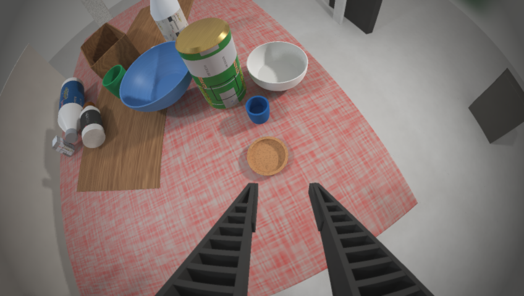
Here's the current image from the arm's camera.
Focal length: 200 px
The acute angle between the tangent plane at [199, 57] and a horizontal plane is 90 deg.
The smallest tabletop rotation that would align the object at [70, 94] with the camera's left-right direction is 55 deg.
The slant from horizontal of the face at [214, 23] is 0 deg.
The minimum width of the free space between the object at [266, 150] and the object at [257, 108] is 2.3 centimetres.
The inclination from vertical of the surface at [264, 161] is 90 deg.
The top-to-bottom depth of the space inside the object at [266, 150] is 0.6 centimetres.
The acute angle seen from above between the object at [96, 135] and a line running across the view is 51 deg.
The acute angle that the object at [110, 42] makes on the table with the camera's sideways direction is 40 deg.
